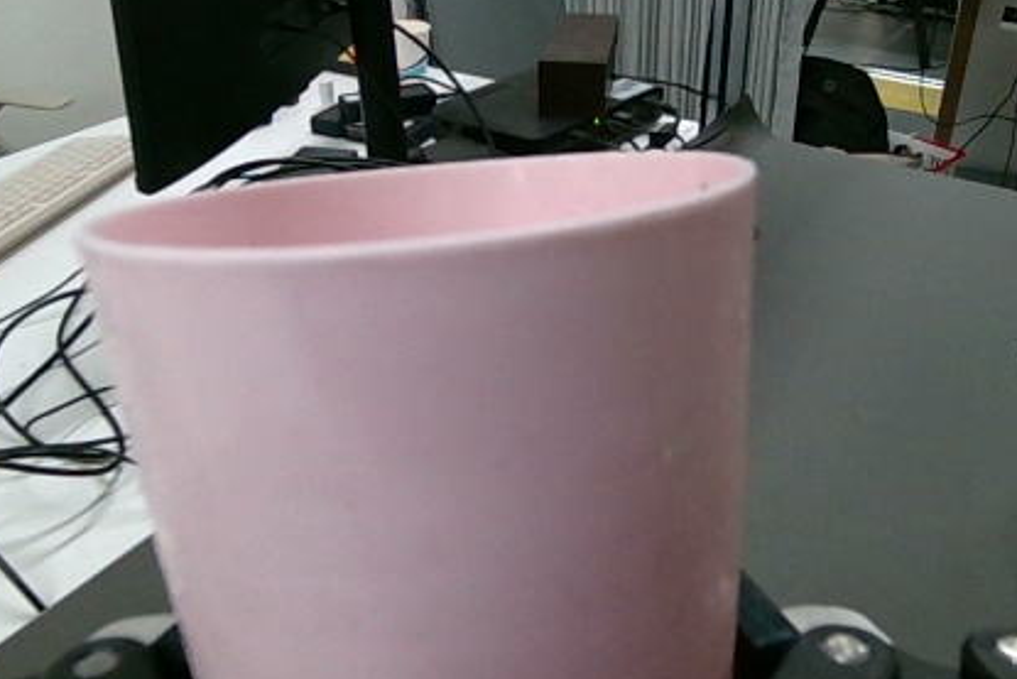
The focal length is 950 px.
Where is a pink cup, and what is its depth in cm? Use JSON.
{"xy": [437, 403], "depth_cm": 9.2}
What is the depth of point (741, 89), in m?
1.180
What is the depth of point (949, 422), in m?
0.700
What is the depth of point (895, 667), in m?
0.120
